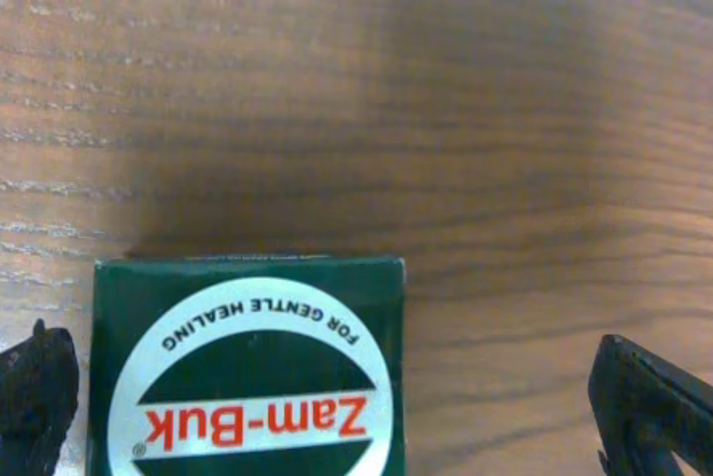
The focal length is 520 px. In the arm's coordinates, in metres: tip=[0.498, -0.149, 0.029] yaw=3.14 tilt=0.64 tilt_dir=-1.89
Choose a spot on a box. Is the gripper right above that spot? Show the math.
Box: at (246, 344)
Going straight down, the gripper lands at: (326, 371)
Gap right in the image ≈ -0.015 m
Gap up in the image ≈ 0.005 m
Image right, in the arm's axes = (cos(yaw), sin(yaw)) = (cos(3.14), sin(3.14)) = (-1.000, 0.002)
Image up, in the arm's axes = (-sin(yaw), cos(yaw)) = (-0.002, -1.000)
Move = gap right × image right + gap up × image up = -0.015 × (-1.000, 0.002) + 0.005 × (-0.002, -1.000) = (0.015, -0.005) m
Goal = tip + move = (0.498, -0.149) + (0.015, -0.005) = (0.513, -0.154) m
Distance to move = √(0.015² + (-0.005)²) = 0.016 m
Lined up (within 0.02 m)? 0.016 < 0.02, so yes
